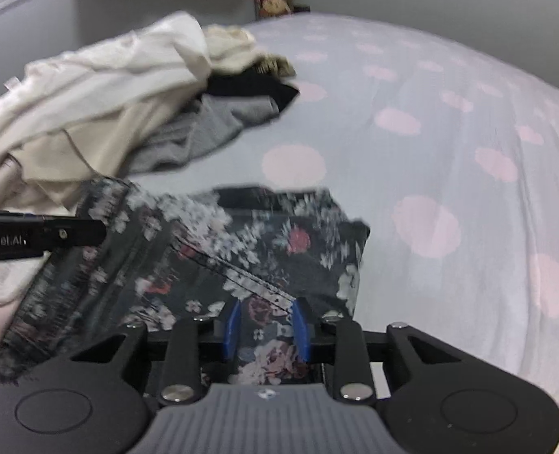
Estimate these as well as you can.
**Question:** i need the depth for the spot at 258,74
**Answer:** 0.397 meters

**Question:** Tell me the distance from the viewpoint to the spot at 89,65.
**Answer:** 0.277 meters

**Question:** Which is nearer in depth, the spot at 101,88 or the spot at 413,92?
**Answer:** the spot at 101,88

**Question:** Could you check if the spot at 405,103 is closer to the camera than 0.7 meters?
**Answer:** yep

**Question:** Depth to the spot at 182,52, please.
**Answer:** 0.315 meters

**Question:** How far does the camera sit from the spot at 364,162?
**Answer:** 0.308 meters

